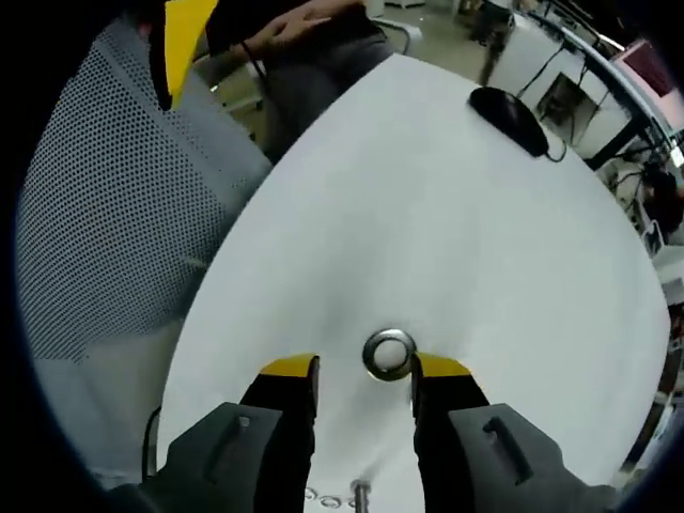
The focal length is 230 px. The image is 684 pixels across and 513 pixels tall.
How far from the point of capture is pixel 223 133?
5.17 inches

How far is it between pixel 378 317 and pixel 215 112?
191mm

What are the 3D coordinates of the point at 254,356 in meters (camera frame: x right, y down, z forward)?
(-0.071, 0.070, 0.137)

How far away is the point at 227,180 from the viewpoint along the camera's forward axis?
156 mm

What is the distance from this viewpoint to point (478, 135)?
0.19 meters

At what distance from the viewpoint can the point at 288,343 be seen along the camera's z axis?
0.14m

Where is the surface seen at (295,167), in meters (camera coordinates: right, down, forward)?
(-0.050, -0.075, 0.174)

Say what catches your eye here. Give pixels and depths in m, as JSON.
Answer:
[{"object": "washer", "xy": [389, 355], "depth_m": 0.139}]

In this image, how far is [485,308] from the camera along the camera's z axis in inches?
5.72

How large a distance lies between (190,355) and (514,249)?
281 mm

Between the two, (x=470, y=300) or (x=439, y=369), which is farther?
(x=470, y=300)

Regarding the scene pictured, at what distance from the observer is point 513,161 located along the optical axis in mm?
179

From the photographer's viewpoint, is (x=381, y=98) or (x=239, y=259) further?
(x=381, y=98)

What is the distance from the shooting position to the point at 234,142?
0.14 metres

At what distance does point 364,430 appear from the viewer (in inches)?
4.91

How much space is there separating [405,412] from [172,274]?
8.50 inches

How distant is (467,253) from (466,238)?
0.01 metres

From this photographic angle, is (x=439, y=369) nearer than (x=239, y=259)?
Yes
